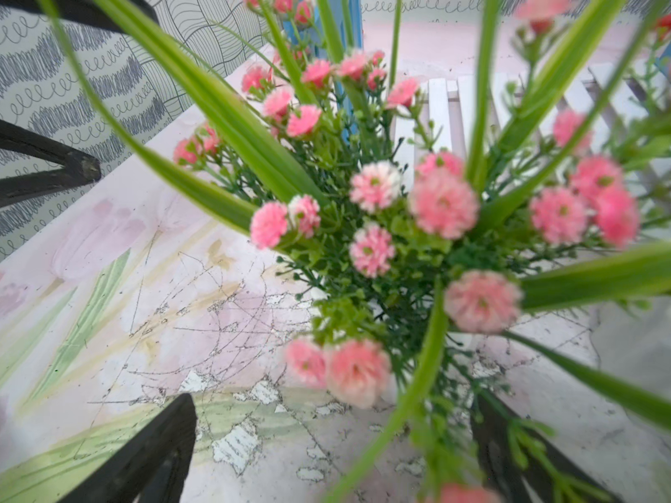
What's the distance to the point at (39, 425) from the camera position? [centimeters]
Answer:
19.6
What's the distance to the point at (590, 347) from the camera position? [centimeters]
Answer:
17.1
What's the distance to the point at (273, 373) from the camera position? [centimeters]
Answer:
19.2
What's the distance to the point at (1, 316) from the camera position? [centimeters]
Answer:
26.0
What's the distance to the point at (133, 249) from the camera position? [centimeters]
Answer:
27.9
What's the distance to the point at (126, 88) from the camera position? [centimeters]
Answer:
40.0
